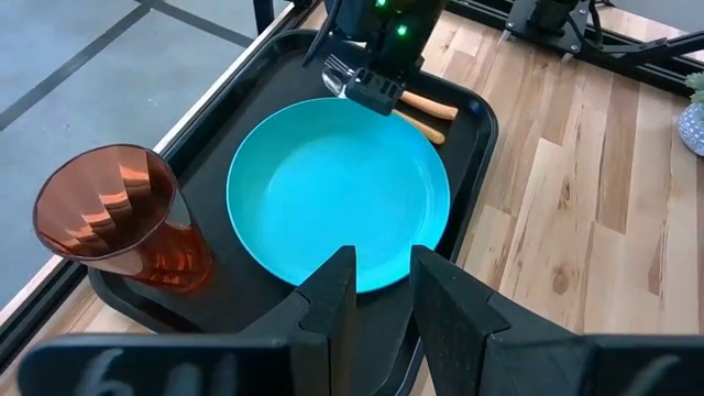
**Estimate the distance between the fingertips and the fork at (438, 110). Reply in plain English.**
The straight-line distance between the gripper tips and the fork at (438, 110) is 43.5 cm.

